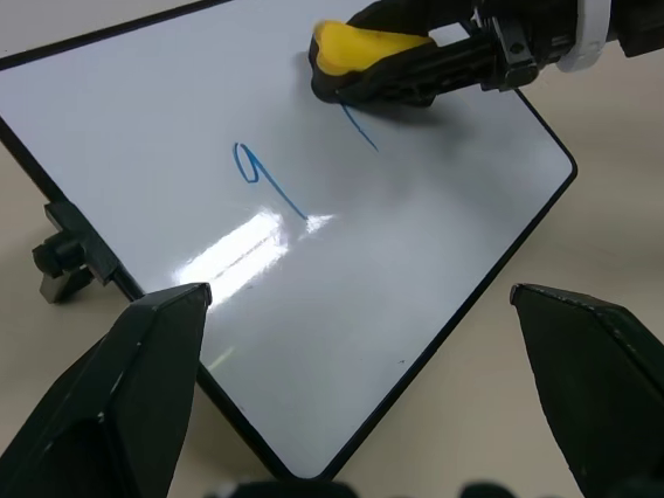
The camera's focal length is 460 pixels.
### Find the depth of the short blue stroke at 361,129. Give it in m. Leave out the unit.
0.238

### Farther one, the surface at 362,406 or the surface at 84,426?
surface at 362,406

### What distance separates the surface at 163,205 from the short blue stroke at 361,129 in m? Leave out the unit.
0.112

